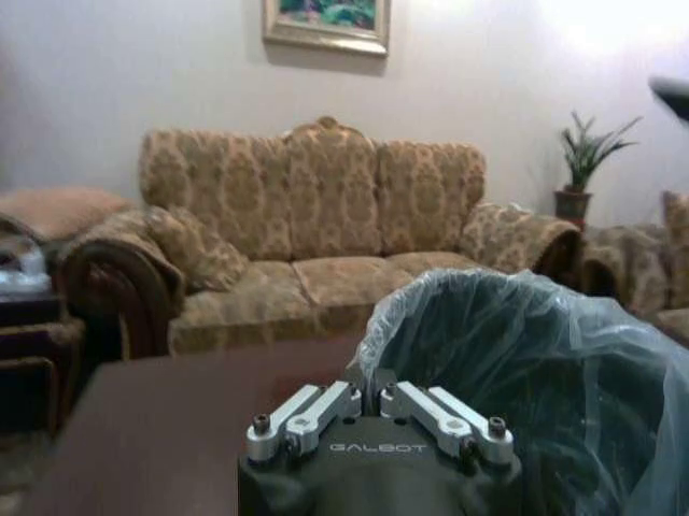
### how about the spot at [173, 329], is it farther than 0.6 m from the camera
Yes.

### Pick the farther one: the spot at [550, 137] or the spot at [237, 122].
The spot at [550, 137].

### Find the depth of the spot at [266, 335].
1.37 m.

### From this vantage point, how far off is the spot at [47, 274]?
1.27 m.

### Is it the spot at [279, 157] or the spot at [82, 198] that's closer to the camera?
The spot at [82, 198].

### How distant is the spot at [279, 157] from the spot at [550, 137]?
2.26 m.

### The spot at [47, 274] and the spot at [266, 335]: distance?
0.81 m.

